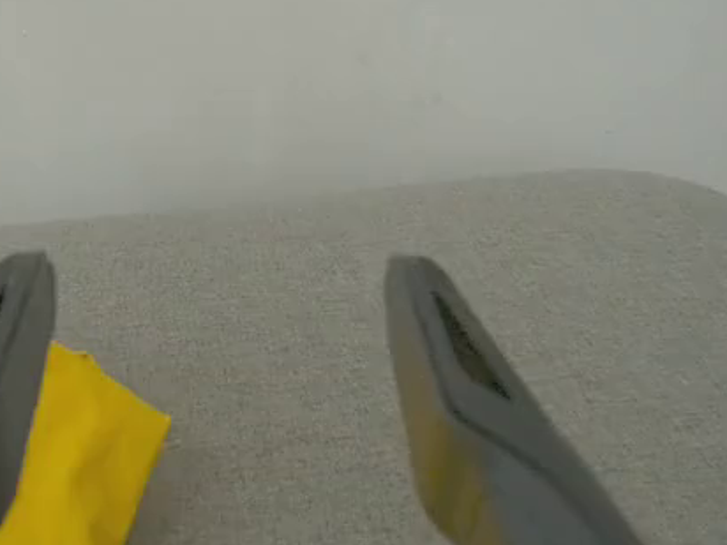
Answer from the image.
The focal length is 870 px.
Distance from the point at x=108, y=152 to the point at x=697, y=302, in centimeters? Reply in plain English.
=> The vector from the point at x=697, y=302 to the point at x=108, y=152 has a length of 31.4 centimeters.
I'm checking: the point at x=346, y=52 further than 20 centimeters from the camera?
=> yes
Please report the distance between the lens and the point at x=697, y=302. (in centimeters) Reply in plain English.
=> The depth of the point at x=697, y=302 is 38.5 centimeters.
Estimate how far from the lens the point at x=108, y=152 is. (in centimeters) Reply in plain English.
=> Looking through the camera, the point at x=108, y=152 is about 49.5 centimeters away.
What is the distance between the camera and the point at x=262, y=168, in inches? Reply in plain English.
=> Measured from the camera, the point at x=262, y=168 is 20.6 inches away.
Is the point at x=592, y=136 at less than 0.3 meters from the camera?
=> no
